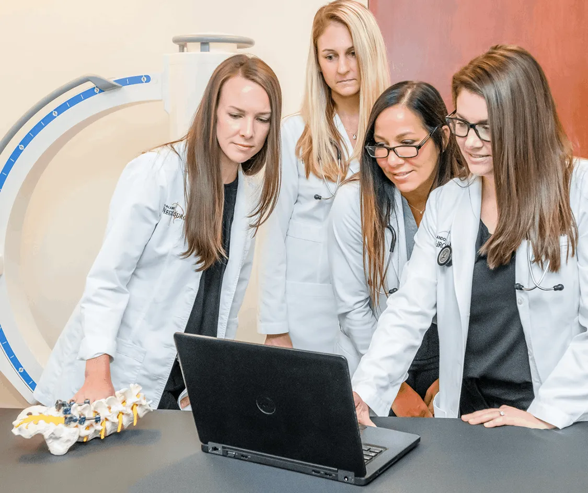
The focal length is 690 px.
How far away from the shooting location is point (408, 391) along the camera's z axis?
189 cm

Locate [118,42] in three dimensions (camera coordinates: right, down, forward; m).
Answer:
(-0.77, -0.90, 3.01)

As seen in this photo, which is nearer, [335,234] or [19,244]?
[335,234]

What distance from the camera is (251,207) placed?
190 centimetres

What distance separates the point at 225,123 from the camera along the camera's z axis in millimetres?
1756

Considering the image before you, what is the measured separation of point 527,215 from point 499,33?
156 cm

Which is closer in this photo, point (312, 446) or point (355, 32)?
point (312, 446)

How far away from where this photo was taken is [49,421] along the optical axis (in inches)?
47.6

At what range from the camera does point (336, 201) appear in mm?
2020

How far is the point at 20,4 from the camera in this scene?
9.82ft

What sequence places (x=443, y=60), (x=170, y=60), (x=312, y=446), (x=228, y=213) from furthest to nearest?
(x=443, y=60)
(x=170, y=60)
(x=228, y=213)
(x=312, y=446)

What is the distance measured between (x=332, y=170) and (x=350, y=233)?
0.24 metres

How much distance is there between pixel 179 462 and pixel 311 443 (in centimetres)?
24

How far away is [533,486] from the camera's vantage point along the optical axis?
3.40 ft

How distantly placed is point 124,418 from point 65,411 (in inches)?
4.1

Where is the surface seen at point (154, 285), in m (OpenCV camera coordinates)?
(-0.35, 0.10, 1.74)

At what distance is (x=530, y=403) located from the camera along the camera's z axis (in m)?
1.55

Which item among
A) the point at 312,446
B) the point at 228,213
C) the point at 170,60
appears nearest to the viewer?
the point at 312,446

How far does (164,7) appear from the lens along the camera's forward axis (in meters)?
3.02

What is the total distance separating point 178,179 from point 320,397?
860 millimetres

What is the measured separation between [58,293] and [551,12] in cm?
245

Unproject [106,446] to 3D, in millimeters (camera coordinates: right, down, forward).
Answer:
(-336, 358, 1228)

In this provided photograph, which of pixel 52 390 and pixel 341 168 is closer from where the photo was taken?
pixel 52 390
